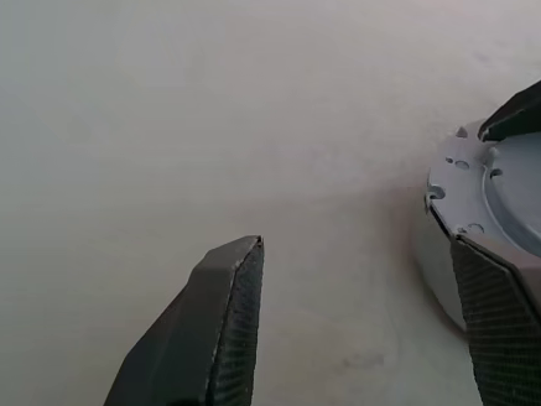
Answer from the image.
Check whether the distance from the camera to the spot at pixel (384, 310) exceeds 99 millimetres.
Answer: yes
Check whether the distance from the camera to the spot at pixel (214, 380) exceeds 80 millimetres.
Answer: no
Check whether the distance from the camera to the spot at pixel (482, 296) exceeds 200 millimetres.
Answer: no
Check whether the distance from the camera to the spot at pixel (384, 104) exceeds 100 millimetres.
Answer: yes
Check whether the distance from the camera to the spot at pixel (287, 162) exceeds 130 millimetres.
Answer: yes
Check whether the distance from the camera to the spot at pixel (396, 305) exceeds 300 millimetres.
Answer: no
